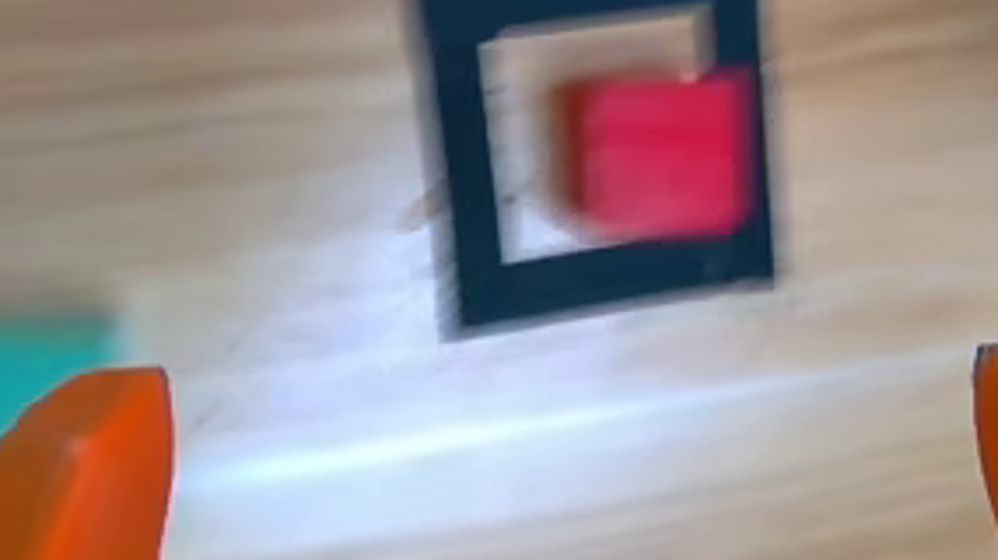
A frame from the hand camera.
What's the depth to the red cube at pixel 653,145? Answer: That's 35.4 cm.
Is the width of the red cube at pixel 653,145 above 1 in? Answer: Yes
